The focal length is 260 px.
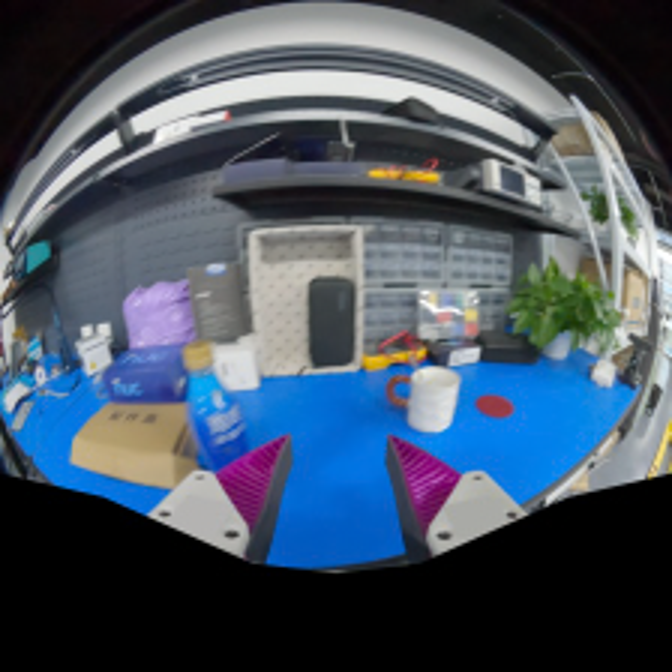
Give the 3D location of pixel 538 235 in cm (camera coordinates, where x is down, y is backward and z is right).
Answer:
(-45.3, -85.8, 91.8)

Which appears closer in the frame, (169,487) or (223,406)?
(223,406)

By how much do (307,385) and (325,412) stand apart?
0.11 m

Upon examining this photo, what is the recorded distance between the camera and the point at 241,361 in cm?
55.7

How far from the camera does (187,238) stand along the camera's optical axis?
73.0 centimetres

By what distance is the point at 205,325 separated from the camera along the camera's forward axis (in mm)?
586

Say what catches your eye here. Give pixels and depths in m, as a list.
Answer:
- blue label (217, 415): 0.223 m
- blue worktop (346, 451): 0.389 m
- white cup (436, 400): 0.385 m
- cardboard box (133, 445): 0.262 m

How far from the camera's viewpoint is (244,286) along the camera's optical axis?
2.062ft

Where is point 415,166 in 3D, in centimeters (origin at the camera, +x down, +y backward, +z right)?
(-57.9, -73.7, 26.8)

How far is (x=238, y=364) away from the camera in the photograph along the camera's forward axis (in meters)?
0.56

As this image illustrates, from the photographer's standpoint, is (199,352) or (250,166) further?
(250,166)

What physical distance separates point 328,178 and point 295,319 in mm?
362

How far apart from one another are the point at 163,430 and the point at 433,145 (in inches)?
39.74

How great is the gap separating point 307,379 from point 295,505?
14.07 inches

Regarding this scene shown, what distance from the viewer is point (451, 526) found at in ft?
0.20

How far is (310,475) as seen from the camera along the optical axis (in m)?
0.34

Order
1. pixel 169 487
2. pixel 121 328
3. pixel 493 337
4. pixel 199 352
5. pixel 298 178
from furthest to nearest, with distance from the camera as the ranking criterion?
pixel 121 328, pixel 493 337, pixel 298 178, pixel 169 487, pixel 199 352

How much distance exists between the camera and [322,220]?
62.7 centimetres
